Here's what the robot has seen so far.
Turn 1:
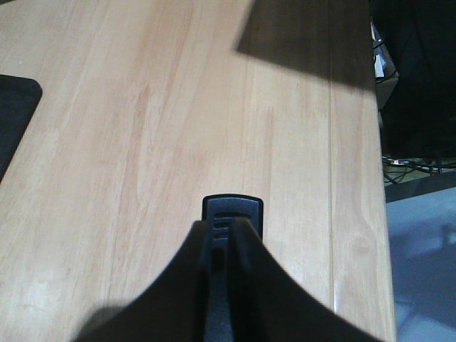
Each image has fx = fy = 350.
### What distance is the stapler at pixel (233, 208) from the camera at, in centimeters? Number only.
16.9

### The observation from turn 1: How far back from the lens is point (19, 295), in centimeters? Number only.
24.8

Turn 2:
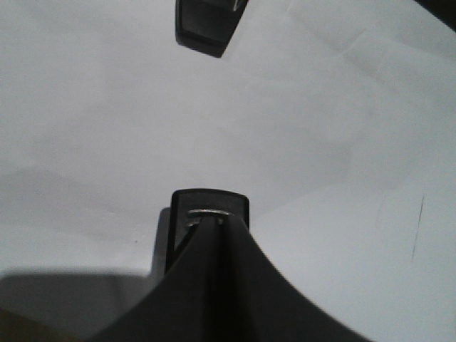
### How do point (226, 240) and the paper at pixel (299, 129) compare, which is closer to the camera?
point (226, 240)

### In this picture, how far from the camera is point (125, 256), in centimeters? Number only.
17.7

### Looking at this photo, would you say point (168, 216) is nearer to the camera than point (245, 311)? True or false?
false

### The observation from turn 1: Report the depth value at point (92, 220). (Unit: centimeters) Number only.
27.0

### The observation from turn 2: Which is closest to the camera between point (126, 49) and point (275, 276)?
point (275, 276)

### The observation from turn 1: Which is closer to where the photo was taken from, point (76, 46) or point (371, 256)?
point (371, 256)

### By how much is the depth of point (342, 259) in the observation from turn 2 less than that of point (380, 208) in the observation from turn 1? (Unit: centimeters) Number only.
7.4

